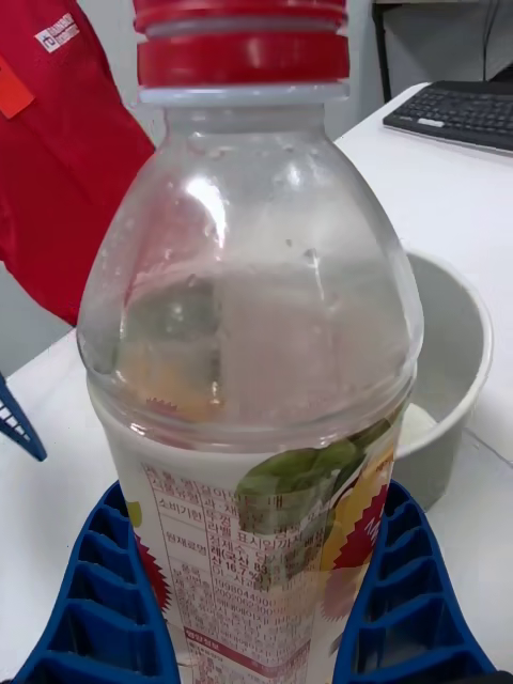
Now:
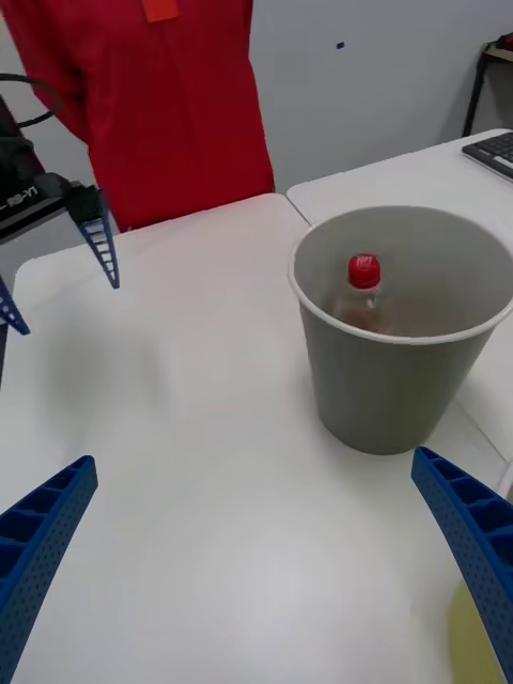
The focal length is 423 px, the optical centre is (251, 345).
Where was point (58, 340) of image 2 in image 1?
[29, 483]
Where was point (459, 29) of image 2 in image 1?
out of view
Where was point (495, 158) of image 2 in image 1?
[419, 121]
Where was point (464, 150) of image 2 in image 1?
[385, 121]
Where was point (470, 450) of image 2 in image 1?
[495, 486]
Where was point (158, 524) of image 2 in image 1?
out of view
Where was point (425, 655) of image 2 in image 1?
out of view
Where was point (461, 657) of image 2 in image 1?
out of view
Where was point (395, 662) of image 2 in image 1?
out of view
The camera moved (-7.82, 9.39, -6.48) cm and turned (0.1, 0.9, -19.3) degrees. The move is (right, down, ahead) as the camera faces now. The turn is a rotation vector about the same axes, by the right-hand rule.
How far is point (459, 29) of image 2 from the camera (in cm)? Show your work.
Same point in image 1: out of view, so can't triangulate
Depth ≈ 156.0 cm
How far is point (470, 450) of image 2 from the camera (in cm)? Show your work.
Same point in image 1: (495, 486)
Lens distortion: small
With the camera's turn undone = (495, 486) rotated by (-0.1, -0.9, 19.3) degrees = (427, 557)
Shift in y = 557 - 450 = 107 px
Pixels from centre = 557 - 345 = 212 px
Depth = (focal length × move down - pixels from centre × move ahead) / shift = (423 × 9.39 - 212 × (-6.48)) / 107 = (3971.97 - (-1373.76)) / 107 = 5345.73 / 107 = 50.0 cm
